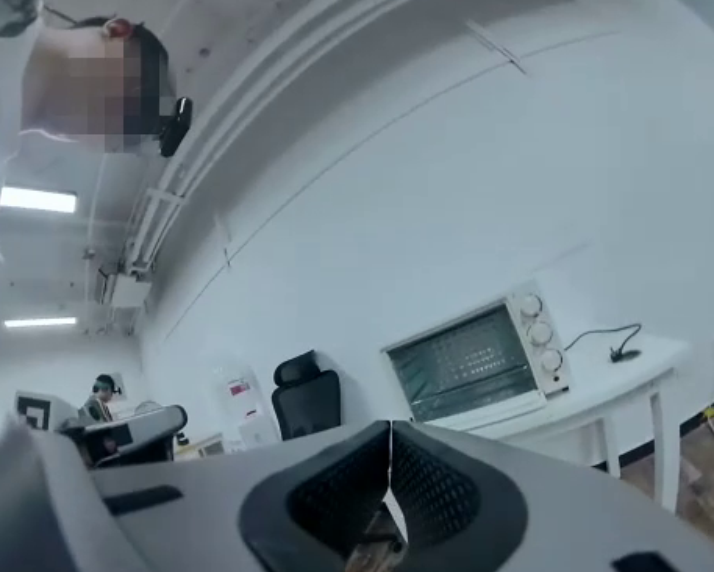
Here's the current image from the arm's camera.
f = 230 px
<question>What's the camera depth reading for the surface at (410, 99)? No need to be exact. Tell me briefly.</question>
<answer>I'd say 1.23 m.</answer>
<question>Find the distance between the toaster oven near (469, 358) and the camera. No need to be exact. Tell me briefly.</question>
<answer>Looks like 0.69 m.</answer>
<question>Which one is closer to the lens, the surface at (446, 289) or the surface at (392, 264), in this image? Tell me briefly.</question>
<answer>The nearer one is the surface at (446, 289).</answer>
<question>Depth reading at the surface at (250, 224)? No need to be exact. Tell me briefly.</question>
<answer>The depth is 1.93 m.</answer>
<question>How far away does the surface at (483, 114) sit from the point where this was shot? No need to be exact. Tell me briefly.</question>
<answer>Depth: 0.99 m.</answer>
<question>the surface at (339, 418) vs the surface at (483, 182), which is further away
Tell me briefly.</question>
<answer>Looks like the surface at (339, 418).</answer>
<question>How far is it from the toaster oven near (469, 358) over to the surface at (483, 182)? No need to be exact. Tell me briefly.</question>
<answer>About 0.82 m apart.</answer>
